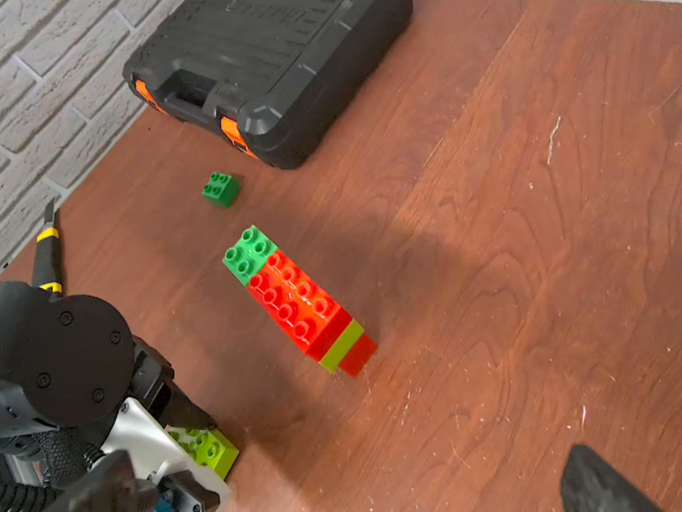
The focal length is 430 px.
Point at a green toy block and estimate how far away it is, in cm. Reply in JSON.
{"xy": [245, 258], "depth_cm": 28.6}
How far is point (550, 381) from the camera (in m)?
0.30
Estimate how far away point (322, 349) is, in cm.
25.2
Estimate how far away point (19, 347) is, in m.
0.19
